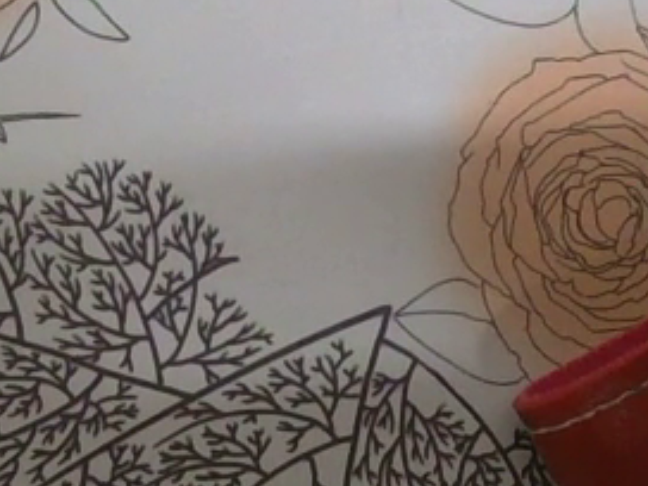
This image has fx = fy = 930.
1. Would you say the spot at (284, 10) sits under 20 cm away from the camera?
yes
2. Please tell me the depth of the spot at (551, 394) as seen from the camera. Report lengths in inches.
3.9
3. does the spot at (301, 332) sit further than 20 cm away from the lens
no
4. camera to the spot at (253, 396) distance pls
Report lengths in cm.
10.2
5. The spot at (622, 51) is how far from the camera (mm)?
109
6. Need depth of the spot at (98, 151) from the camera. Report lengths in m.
0.102
